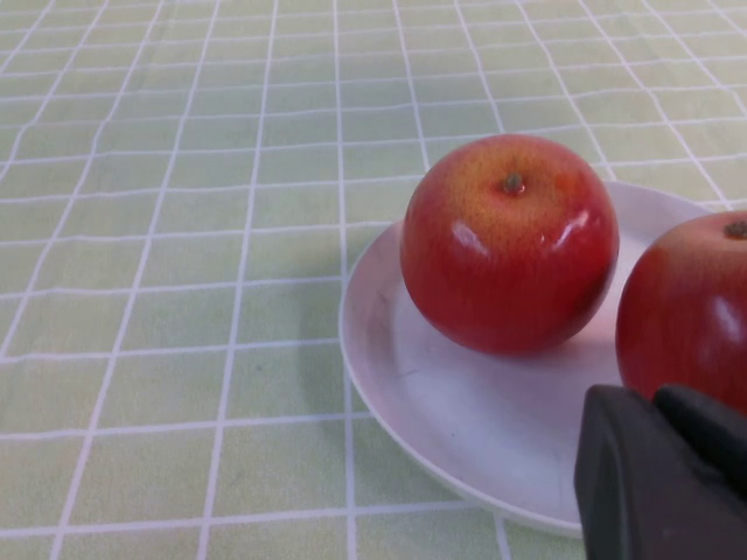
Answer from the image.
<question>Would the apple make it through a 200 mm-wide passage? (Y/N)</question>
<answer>Y</answer>
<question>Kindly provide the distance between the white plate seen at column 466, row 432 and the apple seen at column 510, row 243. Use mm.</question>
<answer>72 mm</answer>
